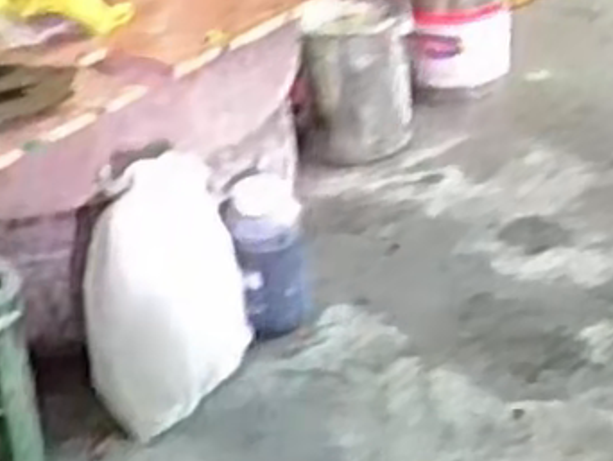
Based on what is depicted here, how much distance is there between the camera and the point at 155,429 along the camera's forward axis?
1397mm

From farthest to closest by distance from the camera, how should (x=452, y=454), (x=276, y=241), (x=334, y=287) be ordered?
(x=334, y=287) > (x=276, y=241) > (x=452, y=454)

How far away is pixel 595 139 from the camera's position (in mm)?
1915

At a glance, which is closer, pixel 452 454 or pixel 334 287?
pixel 452 454

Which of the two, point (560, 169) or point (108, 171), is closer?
point (108, 171)

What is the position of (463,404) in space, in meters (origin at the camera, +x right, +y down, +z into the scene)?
(0.180, 0.200, 1.399)

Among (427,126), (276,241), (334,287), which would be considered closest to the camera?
(276,241)

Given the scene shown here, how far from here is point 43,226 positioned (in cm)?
140.4

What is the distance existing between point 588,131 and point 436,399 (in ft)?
2.275

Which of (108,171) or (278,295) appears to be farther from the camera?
(278,295)

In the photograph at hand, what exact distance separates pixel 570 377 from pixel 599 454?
126 millimetres

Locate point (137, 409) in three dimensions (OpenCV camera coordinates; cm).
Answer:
(-19.5, 20.7, 138.4)

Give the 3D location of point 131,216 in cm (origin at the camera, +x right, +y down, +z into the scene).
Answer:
(-19.1, -1.6, 131.5)

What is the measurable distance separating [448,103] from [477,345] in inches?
25.24

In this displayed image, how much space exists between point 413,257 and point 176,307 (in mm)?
478

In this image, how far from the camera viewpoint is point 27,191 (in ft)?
4.520

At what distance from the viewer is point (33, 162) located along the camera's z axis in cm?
136.3

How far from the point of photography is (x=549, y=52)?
2.156m

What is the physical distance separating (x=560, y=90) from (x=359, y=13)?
14.63 inches

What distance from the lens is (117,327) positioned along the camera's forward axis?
4.405 ft

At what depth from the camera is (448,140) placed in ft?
6.361

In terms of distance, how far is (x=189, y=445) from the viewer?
1382 millimetres

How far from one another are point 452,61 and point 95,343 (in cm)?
94.7
